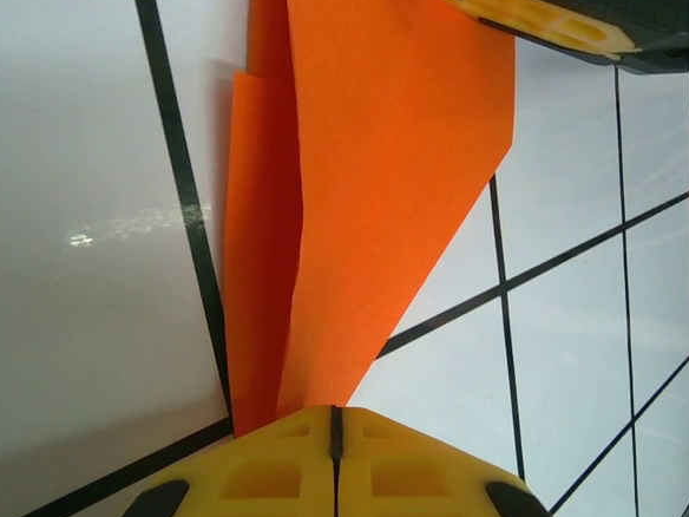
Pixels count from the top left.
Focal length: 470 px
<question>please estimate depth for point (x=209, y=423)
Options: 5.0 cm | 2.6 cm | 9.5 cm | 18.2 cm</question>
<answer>9.5 cm</answer>
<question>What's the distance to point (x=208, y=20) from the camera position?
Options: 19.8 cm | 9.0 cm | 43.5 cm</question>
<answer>9.0 cm</answer>
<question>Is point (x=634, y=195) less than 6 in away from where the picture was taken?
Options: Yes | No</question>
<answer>No</answer>
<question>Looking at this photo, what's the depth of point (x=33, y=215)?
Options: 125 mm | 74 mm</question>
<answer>74 mm</answer>
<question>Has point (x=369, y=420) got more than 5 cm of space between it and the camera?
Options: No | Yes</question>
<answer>Yes</answer>
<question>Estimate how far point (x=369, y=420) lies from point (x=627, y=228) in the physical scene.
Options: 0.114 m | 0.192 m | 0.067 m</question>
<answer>0.192 m</answer>
